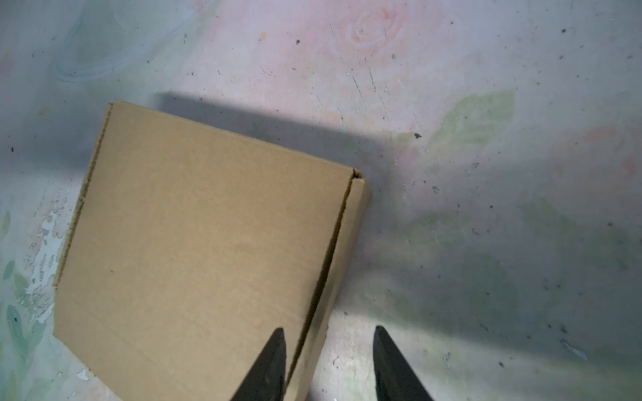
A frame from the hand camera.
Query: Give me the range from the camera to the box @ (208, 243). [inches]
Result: 5.2 in
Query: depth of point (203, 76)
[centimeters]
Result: 20.0 cm
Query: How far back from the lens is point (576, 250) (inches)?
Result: 4.6 in
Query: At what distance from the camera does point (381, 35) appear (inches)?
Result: 6.2 in
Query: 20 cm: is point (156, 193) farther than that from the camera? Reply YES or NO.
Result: NO
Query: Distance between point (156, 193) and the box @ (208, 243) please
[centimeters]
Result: 5.3 cm
